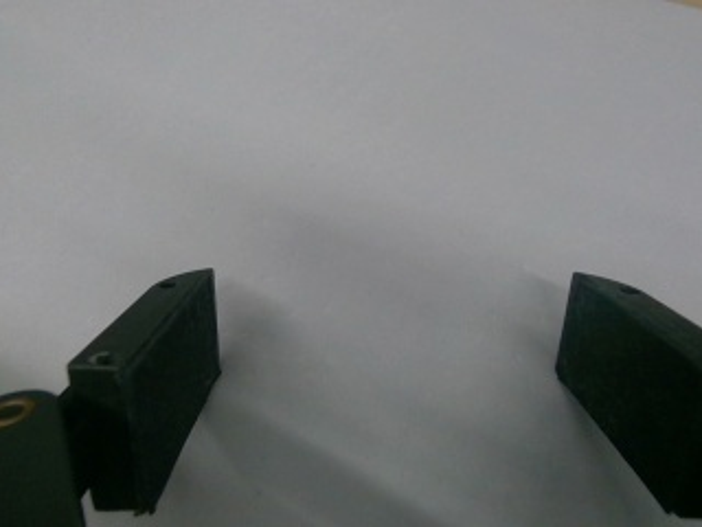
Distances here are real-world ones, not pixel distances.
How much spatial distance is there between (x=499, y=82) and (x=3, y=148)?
0.488 feet

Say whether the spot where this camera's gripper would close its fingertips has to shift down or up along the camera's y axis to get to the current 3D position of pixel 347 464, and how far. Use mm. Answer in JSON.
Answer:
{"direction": "down", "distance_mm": 33}

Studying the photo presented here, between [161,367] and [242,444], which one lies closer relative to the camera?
[161,367]

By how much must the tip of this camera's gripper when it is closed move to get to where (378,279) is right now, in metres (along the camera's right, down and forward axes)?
(0.000, -0.003, 0.002)

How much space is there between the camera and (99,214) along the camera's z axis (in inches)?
4.81

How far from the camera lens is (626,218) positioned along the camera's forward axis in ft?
0.41

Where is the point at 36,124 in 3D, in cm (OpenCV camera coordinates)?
(-9.3, -4.1, 13.8)

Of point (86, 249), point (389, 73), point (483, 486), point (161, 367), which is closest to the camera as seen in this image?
point (161, 367)

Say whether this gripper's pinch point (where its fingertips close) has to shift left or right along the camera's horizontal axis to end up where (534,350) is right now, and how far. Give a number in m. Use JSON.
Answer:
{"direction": "right", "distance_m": 0.034}

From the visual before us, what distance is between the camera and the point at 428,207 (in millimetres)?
125

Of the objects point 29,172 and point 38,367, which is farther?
point 29,172

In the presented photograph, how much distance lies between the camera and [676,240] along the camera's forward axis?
0.397 feet

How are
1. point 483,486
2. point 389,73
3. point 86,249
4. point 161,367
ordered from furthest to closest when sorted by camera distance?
point 389,73
point 86,249
point 483,486
point 161,367

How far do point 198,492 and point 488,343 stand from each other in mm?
67

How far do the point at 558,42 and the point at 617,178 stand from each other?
5.9 centimetres

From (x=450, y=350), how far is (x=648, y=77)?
116 mm

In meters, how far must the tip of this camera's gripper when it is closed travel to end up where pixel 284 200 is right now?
0.04

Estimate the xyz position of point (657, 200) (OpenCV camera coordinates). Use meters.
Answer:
(0.081, -0.017, 0.127)

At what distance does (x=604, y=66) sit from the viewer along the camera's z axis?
0.507 ft

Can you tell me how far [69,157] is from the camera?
13.2 centimetres

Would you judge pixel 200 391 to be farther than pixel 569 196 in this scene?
No

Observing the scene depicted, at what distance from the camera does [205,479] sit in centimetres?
9.1

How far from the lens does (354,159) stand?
133mm

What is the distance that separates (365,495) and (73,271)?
0.09 metres

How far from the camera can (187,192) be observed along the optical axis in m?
0.13

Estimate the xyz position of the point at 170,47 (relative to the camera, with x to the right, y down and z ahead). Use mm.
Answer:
(-60, -72, 157)

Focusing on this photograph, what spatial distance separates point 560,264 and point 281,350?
70 mm
